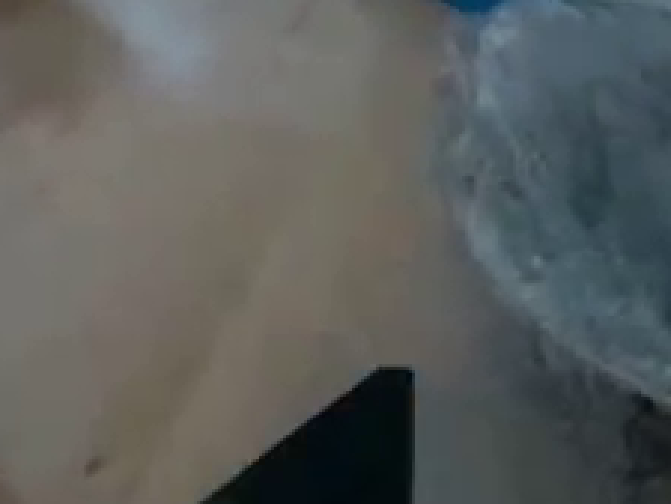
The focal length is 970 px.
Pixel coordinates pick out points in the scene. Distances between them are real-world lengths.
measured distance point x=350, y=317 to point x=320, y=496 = 0.225 meters.
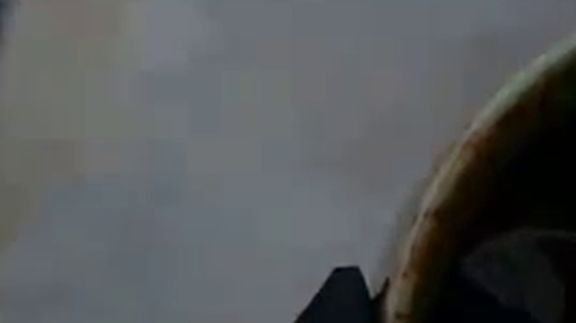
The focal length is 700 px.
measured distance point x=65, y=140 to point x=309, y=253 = 0.144 meters.
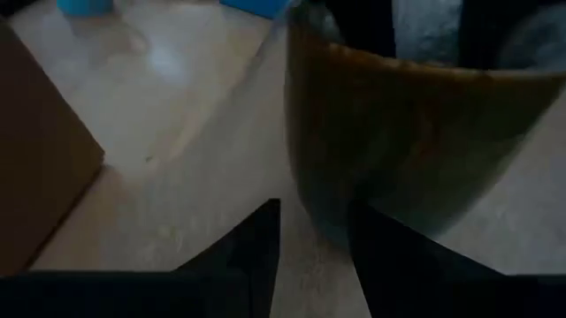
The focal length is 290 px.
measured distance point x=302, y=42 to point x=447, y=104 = 0.045 meters.
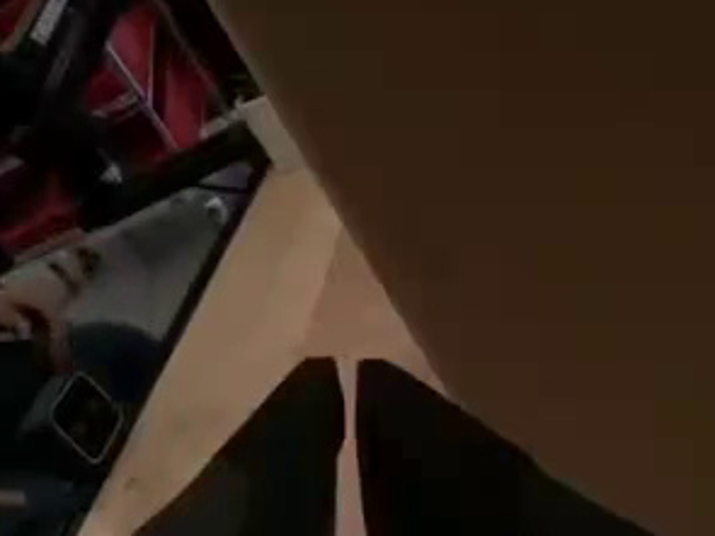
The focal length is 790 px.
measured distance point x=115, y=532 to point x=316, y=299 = 0.181 meters.
